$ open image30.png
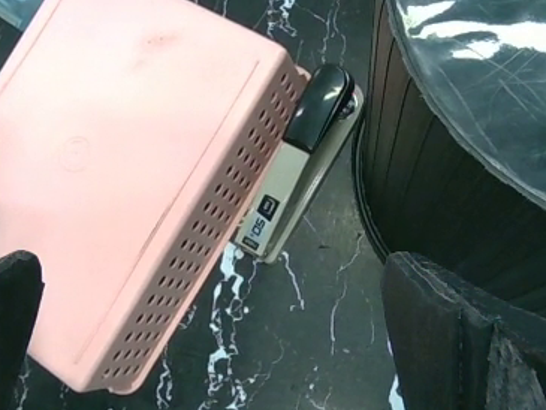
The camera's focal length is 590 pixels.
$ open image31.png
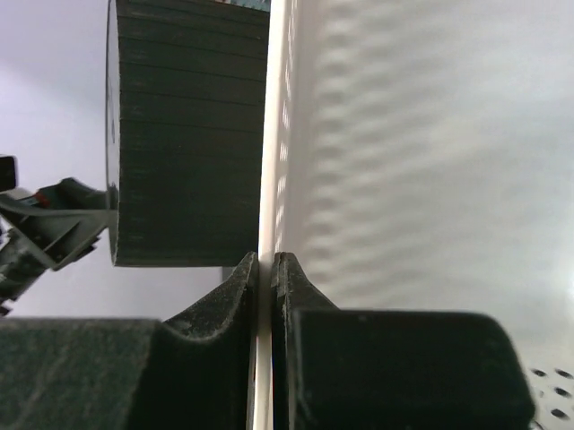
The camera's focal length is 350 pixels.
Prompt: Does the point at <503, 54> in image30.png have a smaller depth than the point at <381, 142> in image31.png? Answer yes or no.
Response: Yes

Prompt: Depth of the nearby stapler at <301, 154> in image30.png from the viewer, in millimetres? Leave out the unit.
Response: 410

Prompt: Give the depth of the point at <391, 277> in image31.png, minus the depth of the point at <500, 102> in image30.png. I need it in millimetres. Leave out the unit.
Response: 46

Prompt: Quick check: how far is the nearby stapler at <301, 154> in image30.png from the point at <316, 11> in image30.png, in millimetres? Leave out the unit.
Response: 141

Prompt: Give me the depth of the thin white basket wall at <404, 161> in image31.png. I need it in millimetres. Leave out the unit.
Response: 199

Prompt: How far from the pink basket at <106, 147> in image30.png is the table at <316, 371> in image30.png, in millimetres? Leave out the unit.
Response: 219

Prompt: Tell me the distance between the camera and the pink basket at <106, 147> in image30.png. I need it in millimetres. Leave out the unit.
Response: 401

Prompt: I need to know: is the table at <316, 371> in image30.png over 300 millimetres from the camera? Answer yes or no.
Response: Yes

